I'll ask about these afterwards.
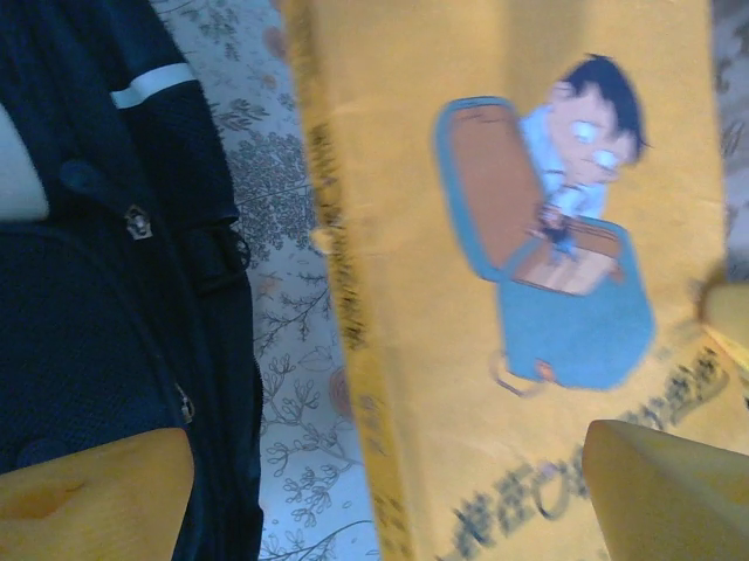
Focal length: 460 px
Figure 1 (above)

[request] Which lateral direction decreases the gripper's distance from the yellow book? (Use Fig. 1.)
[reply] right
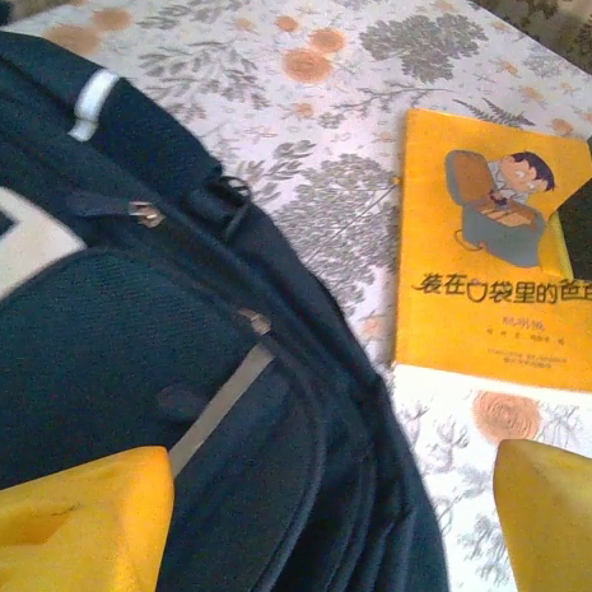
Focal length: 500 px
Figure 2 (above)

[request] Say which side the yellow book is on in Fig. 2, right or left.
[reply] right
